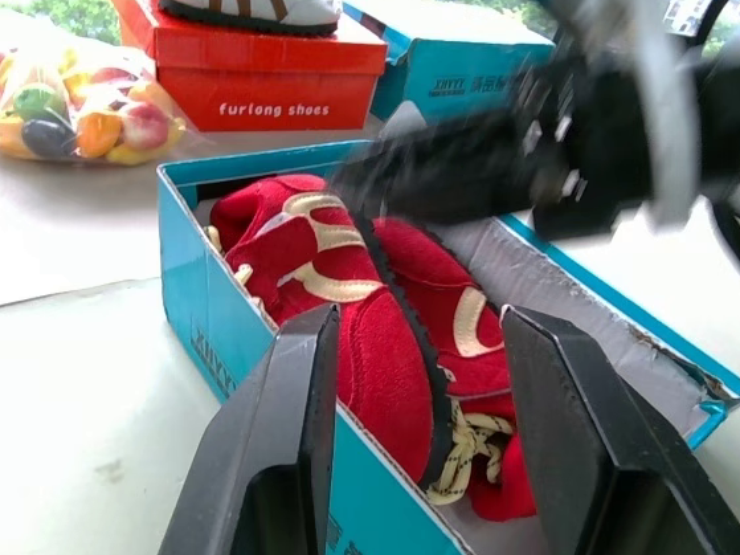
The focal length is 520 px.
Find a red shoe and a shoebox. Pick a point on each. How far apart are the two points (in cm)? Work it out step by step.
Red shoe: pixel (291, 243), depth ~ 20.2 cm
Shoebox: pixel (236, 80), depth ~ 44.5 cm
Offset in the image plane ~ 18.8 cm
Depth offset = 44.5 - 20.2 = 24.3 cm
Distance = sqrt(offset in the image plane**2 + depth offset**2) = sqrt(18.8**2 + 24.3**2) = 30.7 cm
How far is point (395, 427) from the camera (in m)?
0.169
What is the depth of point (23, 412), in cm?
22.4
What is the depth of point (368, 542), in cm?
16.2
